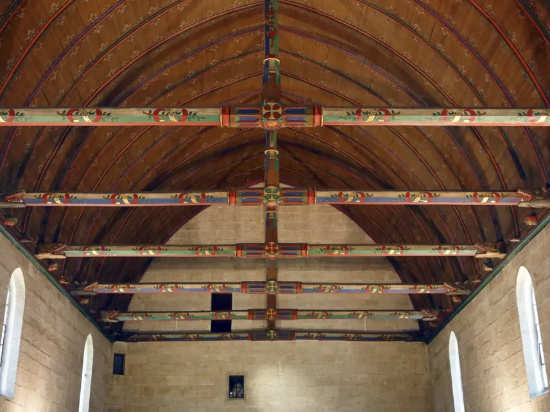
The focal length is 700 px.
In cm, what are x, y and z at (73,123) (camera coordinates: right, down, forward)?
(-386, -157, 1332)

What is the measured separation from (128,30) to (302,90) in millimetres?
6591

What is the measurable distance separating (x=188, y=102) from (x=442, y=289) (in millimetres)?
9129

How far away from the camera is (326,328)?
25729mm

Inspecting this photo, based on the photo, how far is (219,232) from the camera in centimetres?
2644

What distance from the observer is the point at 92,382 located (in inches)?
898

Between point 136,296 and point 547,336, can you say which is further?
point 136,296

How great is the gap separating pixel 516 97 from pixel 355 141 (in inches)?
290

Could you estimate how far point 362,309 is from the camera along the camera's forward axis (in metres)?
25.7

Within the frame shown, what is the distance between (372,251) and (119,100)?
7.63 metres

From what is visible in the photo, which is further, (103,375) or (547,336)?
(103,375)

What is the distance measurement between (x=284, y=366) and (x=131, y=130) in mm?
10815

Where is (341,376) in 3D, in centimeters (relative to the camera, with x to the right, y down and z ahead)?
(241, 617, 2520)

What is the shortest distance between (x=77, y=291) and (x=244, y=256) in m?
5.17

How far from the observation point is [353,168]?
931 inches

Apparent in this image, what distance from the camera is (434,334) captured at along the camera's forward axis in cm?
2423

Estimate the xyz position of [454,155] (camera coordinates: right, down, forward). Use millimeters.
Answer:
(4750, -1345, 18524)

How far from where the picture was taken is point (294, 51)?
19.9m

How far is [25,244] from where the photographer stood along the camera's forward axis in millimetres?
16860

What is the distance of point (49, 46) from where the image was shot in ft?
48.3

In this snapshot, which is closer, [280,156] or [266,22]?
[266,22]
